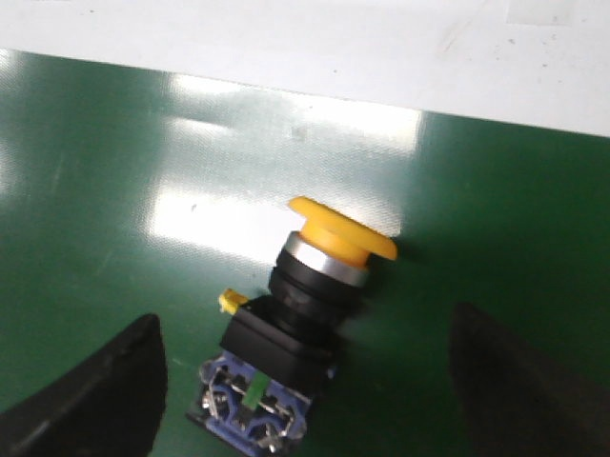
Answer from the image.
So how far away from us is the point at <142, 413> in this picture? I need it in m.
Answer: Around 0.100 m
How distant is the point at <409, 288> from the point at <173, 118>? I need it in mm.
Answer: Around 114 mm
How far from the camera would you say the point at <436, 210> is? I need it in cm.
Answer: Around 16.8 cm
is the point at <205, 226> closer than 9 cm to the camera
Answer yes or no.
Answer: No
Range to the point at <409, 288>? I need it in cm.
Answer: Around 16.7 cm
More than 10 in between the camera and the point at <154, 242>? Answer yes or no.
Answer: No
